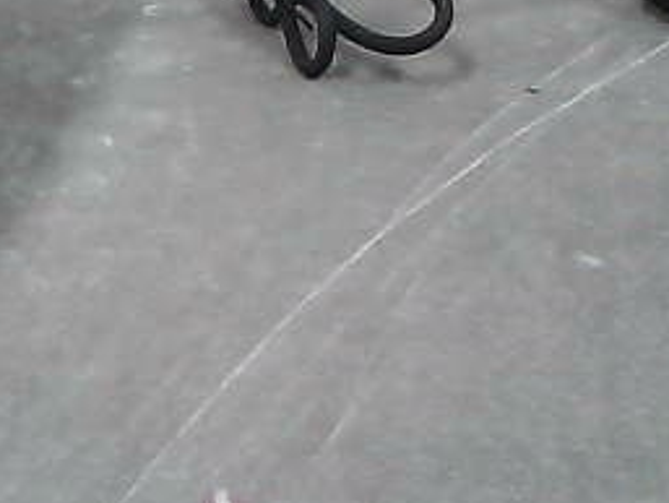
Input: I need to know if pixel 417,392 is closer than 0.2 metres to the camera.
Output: No.
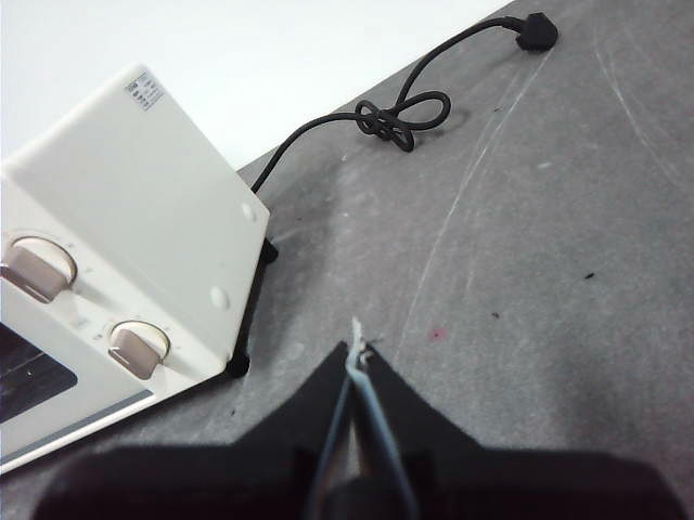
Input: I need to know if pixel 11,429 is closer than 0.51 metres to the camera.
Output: Yes.
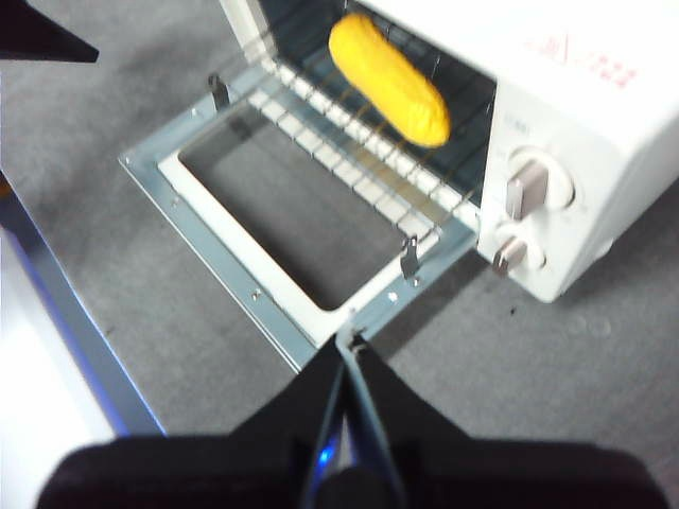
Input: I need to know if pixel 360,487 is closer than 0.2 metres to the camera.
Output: Yes.
